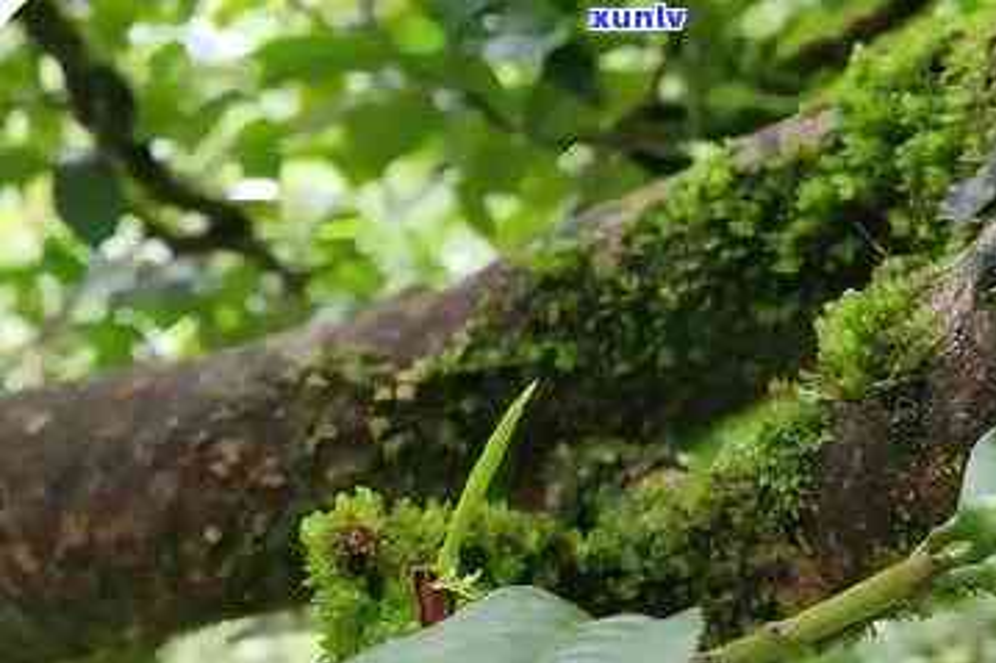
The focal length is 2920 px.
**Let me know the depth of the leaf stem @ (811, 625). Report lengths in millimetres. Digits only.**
377

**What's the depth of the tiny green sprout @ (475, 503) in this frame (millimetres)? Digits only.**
404

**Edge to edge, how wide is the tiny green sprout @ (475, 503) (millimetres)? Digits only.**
3

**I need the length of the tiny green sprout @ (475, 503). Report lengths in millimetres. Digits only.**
31

